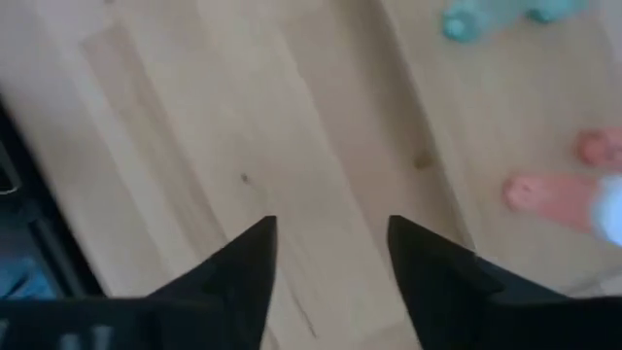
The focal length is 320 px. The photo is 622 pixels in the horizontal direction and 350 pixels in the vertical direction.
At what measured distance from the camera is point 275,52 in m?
0.211

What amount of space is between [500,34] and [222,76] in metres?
0.168

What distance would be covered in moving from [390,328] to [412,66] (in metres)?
0.182

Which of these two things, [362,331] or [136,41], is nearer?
[136,41]

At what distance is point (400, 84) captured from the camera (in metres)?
0.215

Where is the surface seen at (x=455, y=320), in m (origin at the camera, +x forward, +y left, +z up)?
(0.073, -0.034, -0.034)

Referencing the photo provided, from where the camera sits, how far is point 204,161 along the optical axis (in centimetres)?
21.6

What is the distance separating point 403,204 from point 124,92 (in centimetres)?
20.6

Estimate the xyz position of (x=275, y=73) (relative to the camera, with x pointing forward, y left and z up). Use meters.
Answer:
(0.212, 0.023, 0.068)

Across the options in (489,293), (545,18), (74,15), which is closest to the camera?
(489,293)

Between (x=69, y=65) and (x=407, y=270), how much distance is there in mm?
244

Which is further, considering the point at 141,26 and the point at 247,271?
the point at 141,26

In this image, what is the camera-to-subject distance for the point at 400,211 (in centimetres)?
22.2

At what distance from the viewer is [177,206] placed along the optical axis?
219mm

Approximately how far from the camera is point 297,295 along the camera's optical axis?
0.742ft

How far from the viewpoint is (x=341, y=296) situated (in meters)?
0.227

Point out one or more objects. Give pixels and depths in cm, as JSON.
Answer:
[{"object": "pink bottles", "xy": [554, 198], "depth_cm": 16.0}]

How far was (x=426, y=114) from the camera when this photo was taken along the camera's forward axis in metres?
0.172
